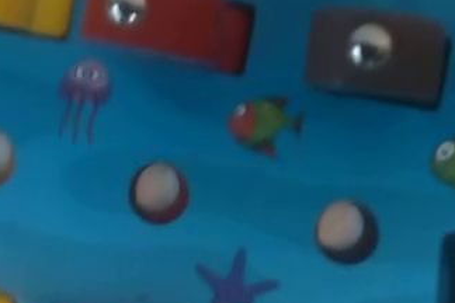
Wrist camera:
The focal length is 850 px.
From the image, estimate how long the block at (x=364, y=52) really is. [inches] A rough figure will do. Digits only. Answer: 1
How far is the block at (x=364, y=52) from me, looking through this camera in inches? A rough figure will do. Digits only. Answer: 5
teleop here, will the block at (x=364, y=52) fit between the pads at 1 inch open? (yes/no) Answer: yes
